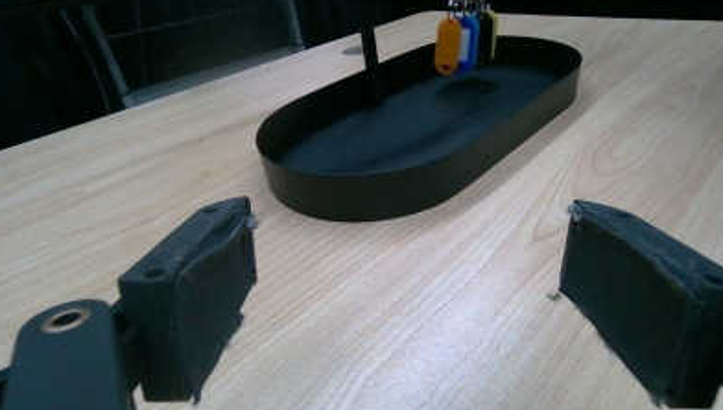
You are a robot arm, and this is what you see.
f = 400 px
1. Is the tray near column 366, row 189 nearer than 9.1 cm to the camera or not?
no
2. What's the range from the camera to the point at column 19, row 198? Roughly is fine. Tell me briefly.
32 cm or so.
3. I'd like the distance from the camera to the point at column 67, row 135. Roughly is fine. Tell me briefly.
Approximately 42 cm.
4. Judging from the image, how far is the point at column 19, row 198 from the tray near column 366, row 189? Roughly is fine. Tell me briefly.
Approximately 29 cm.
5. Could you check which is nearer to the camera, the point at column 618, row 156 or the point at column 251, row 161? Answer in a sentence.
I'd say the point at column 618, row 156.
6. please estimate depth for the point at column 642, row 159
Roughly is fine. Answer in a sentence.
Its depth is about 24 cm.
